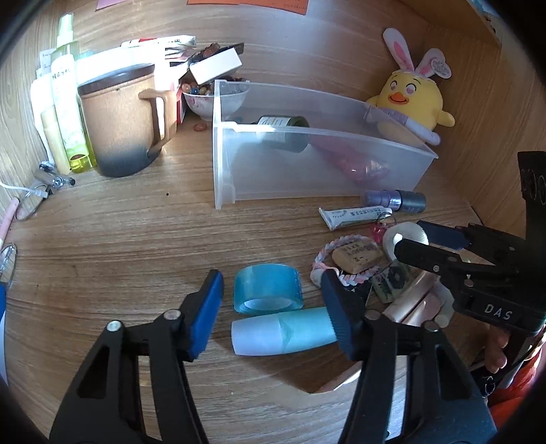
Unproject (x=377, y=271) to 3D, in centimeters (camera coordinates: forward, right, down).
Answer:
(14.5, 8.1, 3.9)

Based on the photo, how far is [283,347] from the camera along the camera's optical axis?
100 millimetres

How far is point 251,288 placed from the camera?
0.334 feet

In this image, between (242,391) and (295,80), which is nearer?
(242,391)

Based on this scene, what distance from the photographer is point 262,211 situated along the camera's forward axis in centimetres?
18.5

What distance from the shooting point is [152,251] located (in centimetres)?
13.9

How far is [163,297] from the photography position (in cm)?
11.9

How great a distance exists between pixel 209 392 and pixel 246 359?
1.23 inches

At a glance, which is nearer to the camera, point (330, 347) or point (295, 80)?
point (330, 347)

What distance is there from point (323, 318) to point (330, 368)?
0.04 meters

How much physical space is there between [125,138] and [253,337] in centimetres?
20.2

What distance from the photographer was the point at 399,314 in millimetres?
107

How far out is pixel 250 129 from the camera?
0.13 m

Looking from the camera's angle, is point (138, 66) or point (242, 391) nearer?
point (242, 391)

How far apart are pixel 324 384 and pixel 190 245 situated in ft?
0.44

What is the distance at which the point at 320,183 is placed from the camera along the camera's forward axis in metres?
0.19

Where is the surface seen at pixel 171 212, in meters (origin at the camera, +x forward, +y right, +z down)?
(0.167, -0.088, -0.007)

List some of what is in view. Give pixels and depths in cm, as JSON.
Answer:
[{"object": "worktop", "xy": [119, 246], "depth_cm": 13.5}, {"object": "big brown mug", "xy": [119, 126], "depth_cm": 14.2}]
